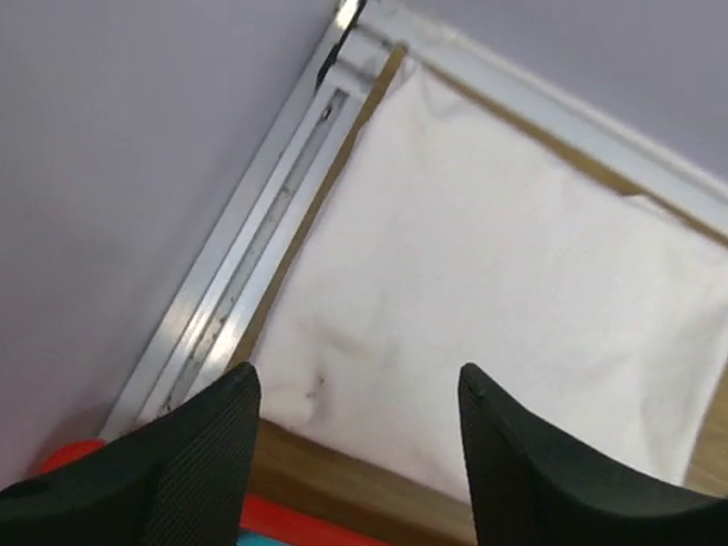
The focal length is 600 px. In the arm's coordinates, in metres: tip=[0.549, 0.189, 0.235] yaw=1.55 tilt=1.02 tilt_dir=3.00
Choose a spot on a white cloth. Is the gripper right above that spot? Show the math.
White cloth: pixel (460, 247)
Where the gripper would land: (306, 379)
Gap right in the image ≈ 0.089 m
Gap up in the image ≈ 0.077 m
Image right, in the arm's axes = (cos(yaw), sin(yaw)) = (cos(1.55), sin(1.55)) = (0.021, 1.000)
Image up, in the arm's axes = (-sin(yaw), cos(yaw)) = (-1.000, 0.021)
Move = gap right × image right + gap up × image up = 0.089 × (0.021, 1.000) + 0.077 × (-1.000, 0.021) = (-0.075, 0.091) m
Goal = tip + move = (0.549, 0.189) + (-0.075, 0.091) = (0.474, 0.280) m
Distance to move = √((-0.075)² + 0.091²) = 0.118 m
Lined up (within 0.02 m)? 0.118 ≥ 0.02, so no
